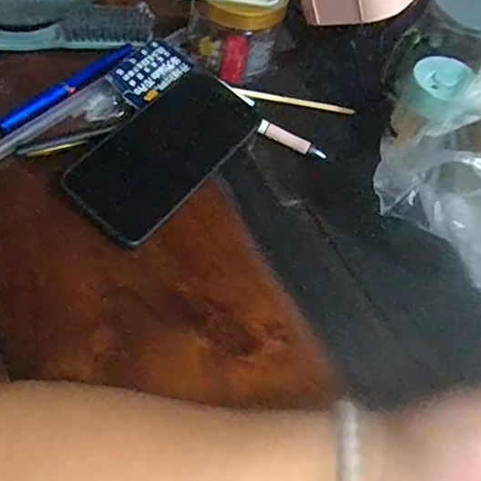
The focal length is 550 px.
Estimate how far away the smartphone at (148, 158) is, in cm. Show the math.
Edges: (225, 85), (90, 220)
True span across the line of sight ≈ 14.6 cm
Span in pixels = sqrt((225 - 90)^2 + (220 - 85)^2) = 191 px
Distance from the camera = focal length * true span / span in pixels = 550 * 14.6 / 191 = 42.0 cm
